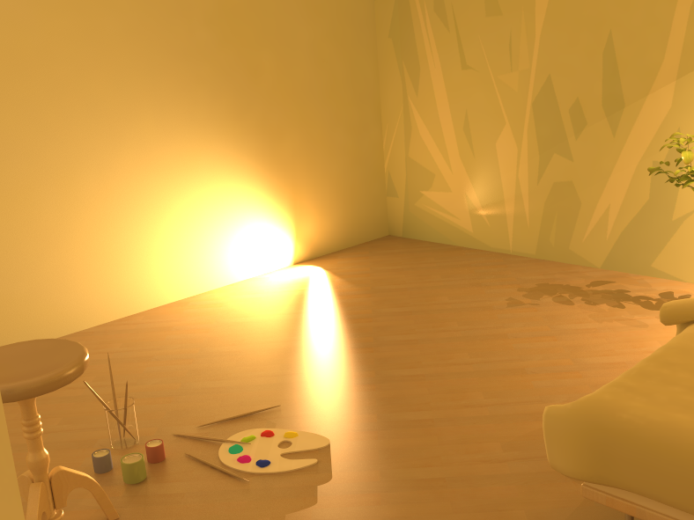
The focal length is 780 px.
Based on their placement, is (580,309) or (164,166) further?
(164,166)

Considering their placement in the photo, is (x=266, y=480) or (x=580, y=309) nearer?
(x=266, y=480)

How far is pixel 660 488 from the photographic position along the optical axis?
173 centimetres

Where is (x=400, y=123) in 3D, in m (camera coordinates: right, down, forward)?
(0.35, -0.91, 5.17)

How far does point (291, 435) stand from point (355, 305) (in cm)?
141

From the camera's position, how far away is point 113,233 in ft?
13.2

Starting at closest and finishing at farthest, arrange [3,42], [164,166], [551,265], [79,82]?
[3,42]
[79,82]
[164,166]
[551,265]

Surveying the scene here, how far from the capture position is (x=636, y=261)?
4.19 meters

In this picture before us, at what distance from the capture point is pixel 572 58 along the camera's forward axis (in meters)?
4.18

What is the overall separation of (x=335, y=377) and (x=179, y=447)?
0.73m

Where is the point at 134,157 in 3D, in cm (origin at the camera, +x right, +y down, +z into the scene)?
(-110, -54, 405)

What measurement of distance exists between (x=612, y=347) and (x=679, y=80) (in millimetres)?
1452

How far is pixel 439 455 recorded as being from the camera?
8.30ft

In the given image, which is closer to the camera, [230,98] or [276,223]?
[230,98]

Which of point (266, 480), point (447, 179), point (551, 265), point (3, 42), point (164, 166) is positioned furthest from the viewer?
point (447, 179)

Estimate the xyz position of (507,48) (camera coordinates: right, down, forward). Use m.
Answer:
(0.92, -1.21, 4.45)

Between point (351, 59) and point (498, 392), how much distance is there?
9.19 ft

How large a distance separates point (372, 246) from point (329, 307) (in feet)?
4.06

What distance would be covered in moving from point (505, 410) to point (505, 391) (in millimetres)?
154

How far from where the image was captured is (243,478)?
97.9 inches

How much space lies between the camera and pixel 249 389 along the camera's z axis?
10.3ft

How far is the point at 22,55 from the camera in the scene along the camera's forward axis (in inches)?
141

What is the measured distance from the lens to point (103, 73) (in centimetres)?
387
